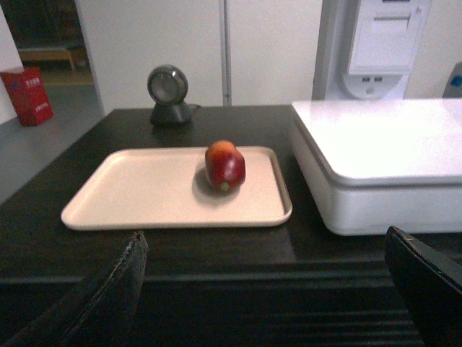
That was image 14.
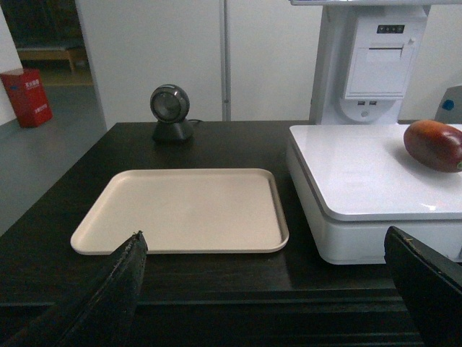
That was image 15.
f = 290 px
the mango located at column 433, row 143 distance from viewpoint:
14.9 inches
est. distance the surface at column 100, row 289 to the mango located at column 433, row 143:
16.9 inches
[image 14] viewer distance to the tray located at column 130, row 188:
17.6 inches
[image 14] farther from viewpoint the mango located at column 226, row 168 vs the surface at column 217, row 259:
the mango located at column 226, row 168
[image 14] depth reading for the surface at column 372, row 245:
13.0 inches
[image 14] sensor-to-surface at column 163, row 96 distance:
26.6 inches
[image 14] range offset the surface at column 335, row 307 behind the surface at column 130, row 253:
9.5 inches
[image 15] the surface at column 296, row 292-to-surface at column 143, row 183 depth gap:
8.2 inches
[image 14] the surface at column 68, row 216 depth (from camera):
15.0 inches
